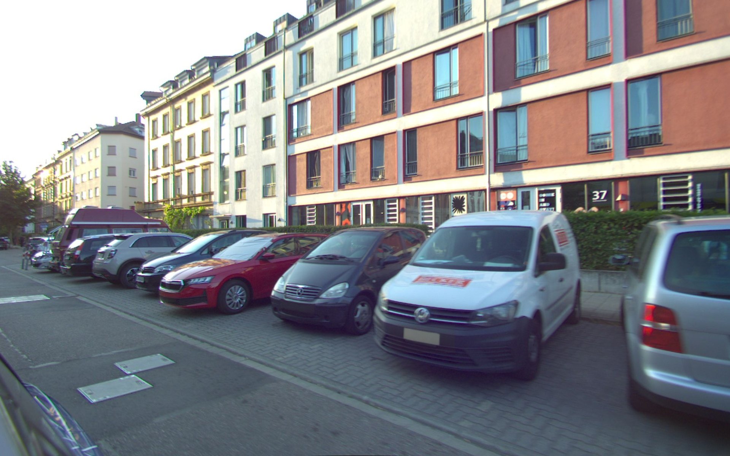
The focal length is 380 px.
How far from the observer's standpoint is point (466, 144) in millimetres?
17900

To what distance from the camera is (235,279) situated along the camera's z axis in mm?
7215

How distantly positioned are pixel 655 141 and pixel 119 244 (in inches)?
706

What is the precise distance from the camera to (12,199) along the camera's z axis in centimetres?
4685

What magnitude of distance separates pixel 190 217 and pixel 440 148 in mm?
27050

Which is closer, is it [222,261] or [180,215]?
[222,261]

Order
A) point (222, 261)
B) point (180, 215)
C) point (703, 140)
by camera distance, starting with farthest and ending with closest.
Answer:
point (180, 215) → point (703, 140) → point (222, 261)

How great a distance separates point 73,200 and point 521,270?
79427mm

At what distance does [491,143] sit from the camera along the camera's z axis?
17.0 m

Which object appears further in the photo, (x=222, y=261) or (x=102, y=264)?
(x=102, y=264)

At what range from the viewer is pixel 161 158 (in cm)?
4097

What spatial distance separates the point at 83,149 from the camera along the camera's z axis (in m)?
61.5

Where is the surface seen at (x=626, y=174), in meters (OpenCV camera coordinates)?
(9.61, -1.83, 13.65)

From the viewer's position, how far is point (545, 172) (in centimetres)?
1549

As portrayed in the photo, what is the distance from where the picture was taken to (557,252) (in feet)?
14.3

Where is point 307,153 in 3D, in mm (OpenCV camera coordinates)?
(-3463, -4758, 25315)

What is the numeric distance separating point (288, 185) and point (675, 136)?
2080cm

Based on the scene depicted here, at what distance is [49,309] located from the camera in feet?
25.5

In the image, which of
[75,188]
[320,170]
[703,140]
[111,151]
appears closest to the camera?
[703,140]

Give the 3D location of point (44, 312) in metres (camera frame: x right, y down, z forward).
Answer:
(-6.25, 1.65, 7.53)

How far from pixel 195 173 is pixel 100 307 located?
30.1 m

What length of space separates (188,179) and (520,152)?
31382 mm

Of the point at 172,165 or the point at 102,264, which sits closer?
the point at 102,264
